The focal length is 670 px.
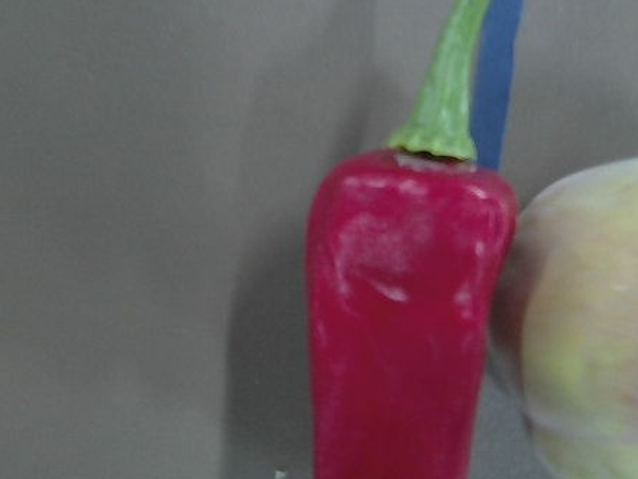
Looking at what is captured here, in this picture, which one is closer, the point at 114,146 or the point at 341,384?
the point at 341,384

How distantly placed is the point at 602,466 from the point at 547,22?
107 mm

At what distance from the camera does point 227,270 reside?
0.581ft

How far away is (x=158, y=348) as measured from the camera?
18.0 cm

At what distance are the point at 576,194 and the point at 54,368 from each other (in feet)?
0.450

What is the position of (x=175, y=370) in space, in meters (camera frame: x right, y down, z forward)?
(-0.038, 0.035, 0.182)

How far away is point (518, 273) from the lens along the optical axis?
0.137 metres

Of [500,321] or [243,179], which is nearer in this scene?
[500,321]

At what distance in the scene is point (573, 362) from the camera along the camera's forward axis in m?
0.125

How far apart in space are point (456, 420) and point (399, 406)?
11 mm

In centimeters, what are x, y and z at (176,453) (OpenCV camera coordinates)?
(-3.9, 5.8, 18.6)

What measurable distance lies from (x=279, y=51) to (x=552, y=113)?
73mm

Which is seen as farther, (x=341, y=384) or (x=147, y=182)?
(x=147, y=182)

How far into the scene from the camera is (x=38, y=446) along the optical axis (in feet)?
0.604

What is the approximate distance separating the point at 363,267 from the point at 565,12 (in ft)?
0.313

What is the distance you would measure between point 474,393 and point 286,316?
6.5cm

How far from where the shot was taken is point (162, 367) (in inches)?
7.14

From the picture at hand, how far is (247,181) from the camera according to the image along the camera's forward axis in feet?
0.567

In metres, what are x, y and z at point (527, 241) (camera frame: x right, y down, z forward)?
(0.043, 0.000, 0.138)

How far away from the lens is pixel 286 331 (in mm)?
181

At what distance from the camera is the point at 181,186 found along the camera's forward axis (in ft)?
0.566
